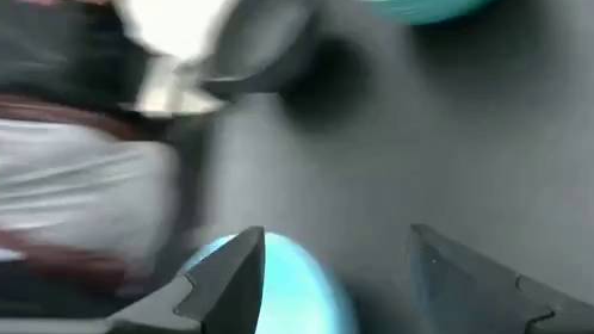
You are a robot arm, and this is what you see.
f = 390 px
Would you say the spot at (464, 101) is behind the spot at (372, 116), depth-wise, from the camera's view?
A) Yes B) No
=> B
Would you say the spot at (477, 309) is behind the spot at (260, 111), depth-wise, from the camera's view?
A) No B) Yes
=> A
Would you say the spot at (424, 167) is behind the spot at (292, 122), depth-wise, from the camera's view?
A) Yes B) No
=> B
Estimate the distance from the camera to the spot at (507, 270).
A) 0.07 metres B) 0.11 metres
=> A
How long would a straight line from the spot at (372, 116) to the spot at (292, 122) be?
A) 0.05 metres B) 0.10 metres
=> B
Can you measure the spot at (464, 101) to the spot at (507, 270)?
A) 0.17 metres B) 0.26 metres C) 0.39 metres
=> B
